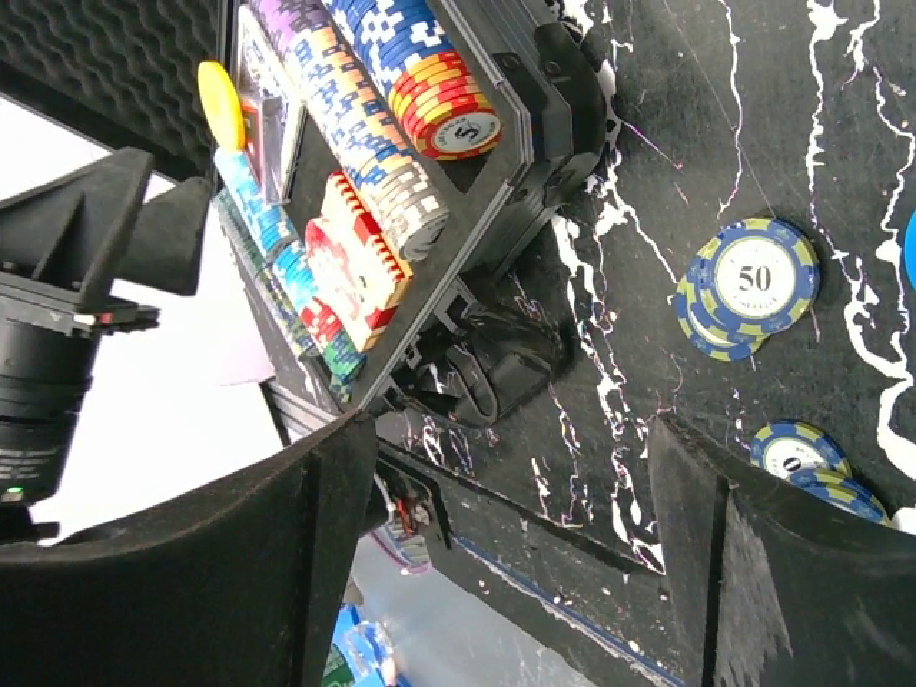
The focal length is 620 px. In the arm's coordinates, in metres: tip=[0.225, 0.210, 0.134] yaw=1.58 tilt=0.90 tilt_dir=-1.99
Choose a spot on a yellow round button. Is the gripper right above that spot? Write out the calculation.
Yellow round button: pixel (216, 92)
Where the gripper would land: (754, 293)
Error right in the image ≈ -0.302 m
Error up in the image ≈ 0.039 m
Image right, in the arm's axes = (cos(yaw), sin(yaw)) = (cos(1.58), sin(1.58)) = (-0.009, 1.000)
Image up, in the arm's axes = (-sin(yaw), cos(yaw)) = (-1.000, -0.009)
Move = error right × image right + error up × image up = -0.302 × (-0.009, 1.000) + 0.039 × (-1.000, -0.009) = (-0.036, -0.302) m
New position = tip + move = (0.225, 0.210) + (-0.036, -0.302) = (0.189, -0.092) m
Distance to move = √((-0.036)² + (-0.302)²) = 0.304 m
Lined up (within 0.02 m)? 0.304 ≥ 0.02, so no
